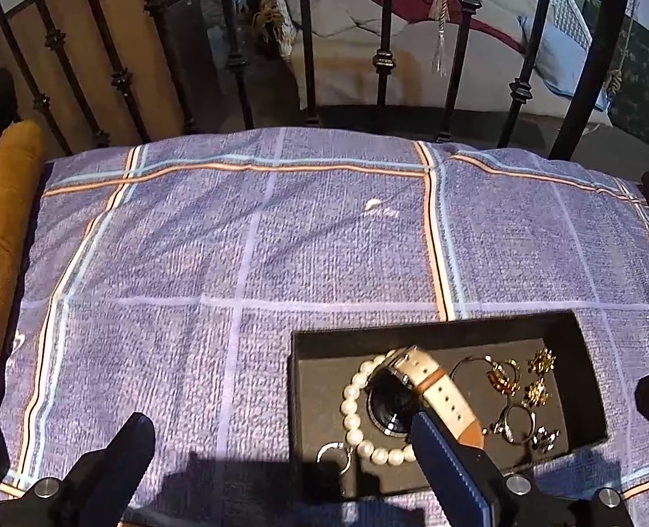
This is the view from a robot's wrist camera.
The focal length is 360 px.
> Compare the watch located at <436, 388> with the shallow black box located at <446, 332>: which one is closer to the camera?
The watch.
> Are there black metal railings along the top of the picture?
Yes, there are.
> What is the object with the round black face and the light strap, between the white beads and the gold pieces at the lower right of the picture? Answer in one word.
Watch
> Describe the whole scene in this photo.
An open dark box holding a watch, a beaded bracelet and other jewelry sits on a bluish-purple cloth with striped lines. Black metal bars run along the far edge, with pale fabric visible beyond them. Dark gripper fingers reach in from the bottom of the picture.
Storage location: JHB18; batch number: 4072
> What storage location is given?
JHB18
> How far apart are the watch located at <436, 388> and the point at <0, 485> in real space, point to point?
30.3 cm.
